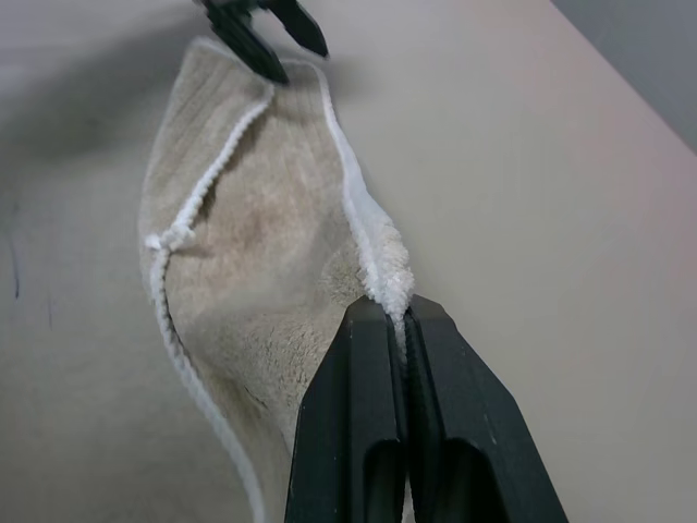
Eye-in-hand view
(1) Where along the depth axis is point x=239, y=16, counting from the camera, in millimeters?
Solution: 339mm
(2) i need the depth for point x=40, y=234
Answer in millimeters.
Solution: 302mm
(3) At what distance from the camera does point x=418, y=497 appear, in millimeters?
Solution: 65mm
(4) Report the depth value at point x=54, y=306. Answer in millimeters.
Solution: 283mm
